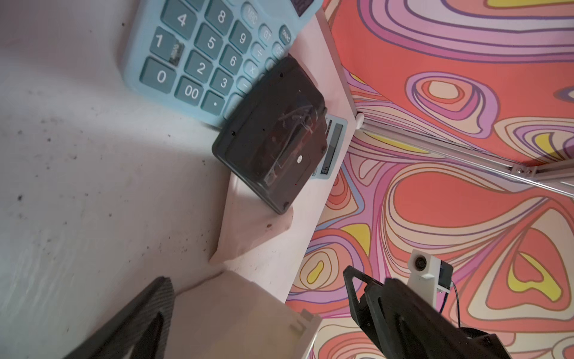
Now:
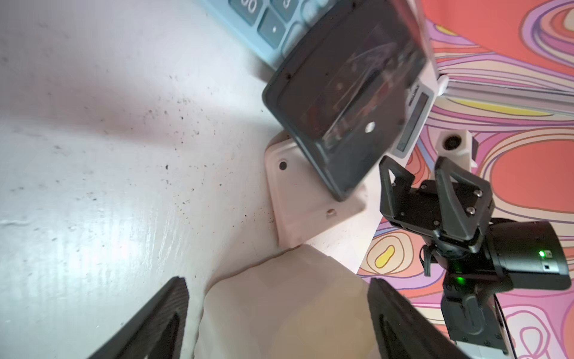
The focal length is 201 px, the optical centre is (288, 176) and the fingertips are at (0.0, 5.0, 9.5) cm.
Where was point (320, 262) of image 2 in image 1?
[243, 289]
